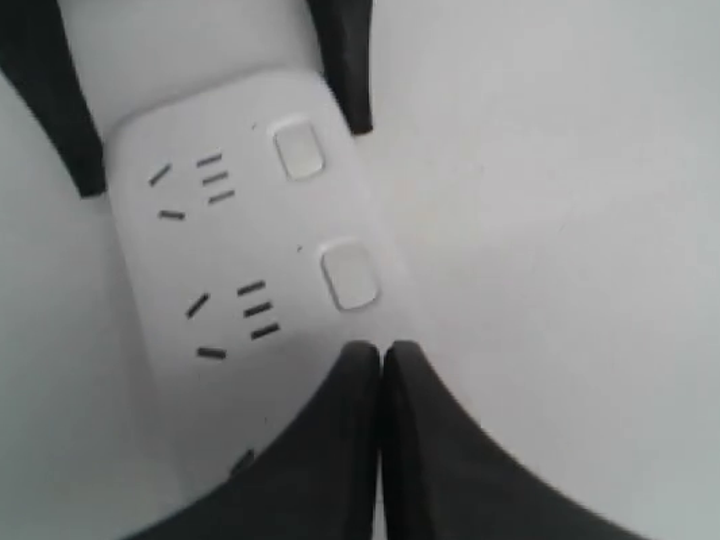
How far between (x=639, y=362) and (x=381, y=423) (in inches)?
4.36

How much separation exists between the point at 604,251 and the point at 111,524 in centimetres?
15.9

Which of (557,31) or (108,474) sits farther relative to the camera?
(557,31)

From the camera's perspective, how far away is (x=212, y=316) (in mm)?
174

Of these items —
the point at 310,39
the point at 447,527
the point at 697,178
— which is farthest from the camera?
the point at 310,39

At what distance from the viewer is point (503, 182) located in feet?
0.683

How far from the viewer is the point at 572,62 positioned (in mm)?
219

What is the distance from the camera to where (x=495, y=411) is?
0.611ft

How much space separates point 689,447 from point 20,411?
0.614ft

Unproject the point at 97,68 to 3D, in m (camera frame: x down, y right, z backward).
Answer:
(-0.072, -0.093, -0.237)

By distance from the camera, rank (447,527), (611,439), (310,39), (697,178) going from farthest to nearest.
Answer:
(310,39) → (697,178) → (611,439) → (447,527)

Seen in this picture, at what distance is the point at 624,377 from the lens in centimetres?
18.6

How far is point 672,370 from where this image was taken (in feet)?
0.605

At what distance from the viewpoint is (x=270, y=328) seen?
0.171 meters

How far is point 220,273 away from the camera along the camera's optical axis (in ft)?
0.584

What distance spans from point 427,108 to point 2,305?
0.149m

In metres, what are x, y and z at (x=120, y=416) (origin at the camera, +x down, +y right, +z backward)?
(0.042, -0.069, -0.197)

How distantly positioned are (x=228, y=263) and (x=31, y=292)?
2.99 inches

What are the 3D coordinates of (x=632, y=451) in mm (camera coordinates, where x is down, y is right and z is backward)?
(48, 72, -179)

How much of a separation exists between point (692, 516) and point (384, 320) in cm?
9.2

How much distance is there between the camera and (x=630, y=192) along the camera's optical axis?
0.666ft

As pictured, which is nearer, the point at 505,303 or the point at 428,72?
the point at 505,303

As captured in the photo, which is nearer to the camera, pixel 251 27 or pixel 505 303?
pixel 505 303
